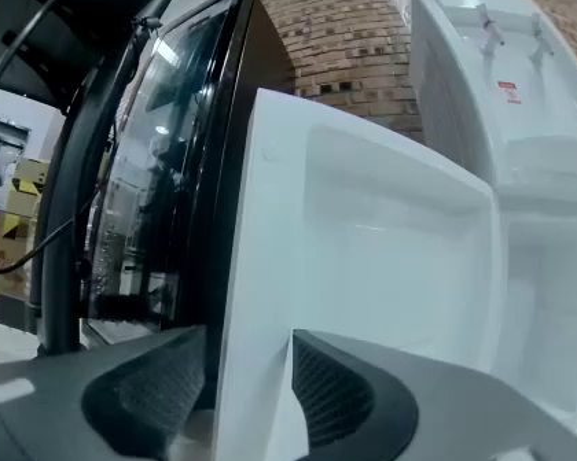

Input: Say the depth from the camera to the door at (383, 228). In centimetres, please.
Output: 15.3
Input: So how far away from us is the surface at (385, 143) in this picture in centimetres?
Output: 12.9
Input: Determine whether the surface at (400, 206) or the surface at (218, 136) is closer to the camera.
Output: surface at (400, 206)
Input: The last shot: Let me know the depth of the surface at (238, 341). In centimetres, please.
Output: 9.2
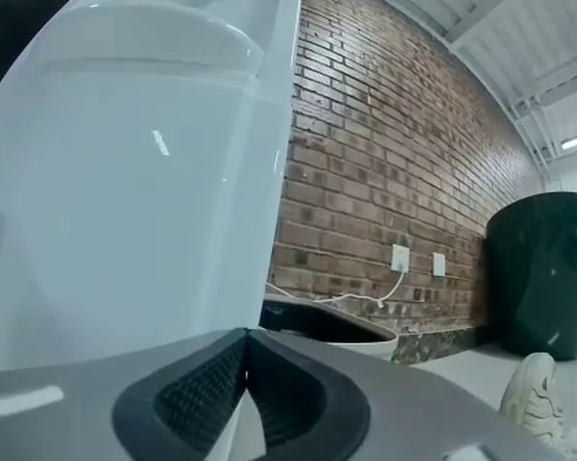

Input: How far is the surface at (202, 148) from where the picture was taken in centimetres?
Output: 13.0
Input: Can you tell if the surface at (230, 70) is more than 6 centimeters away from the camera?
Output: Yes
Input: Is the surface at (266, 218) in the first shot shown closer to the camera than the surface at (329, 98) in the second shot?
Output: Yes
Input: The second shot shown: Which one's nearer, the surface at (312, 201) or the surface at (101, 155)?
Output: surface at (101, 155)
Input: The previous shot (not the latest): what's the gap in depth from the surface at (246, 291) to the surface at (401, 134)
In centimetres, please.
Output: 51.0
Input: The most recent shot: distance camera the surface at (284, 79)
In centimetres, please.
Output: 14.6
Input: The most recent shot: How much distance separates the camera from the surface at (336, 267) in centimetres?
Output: 61.6
